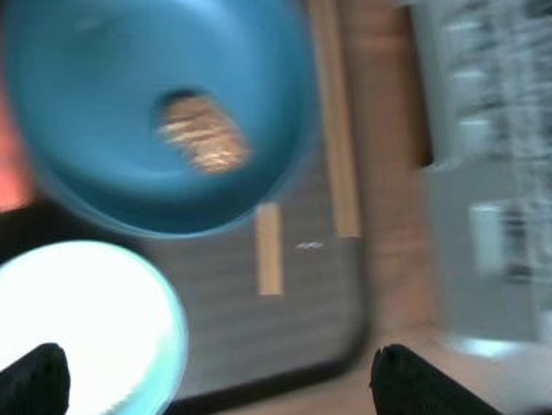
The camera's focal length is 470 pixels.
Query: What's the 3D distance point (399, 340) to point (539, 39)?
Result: My estimate is 33.6 centimetres.
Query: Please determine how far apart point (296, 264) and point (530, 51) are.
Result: My estimate is 33.9 centimetres.
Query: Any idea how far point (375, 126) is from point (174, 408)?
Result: ~28.0 centimetres
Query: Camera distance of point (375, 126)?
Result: The camera is 42.2 centimetres from point (375, 126).
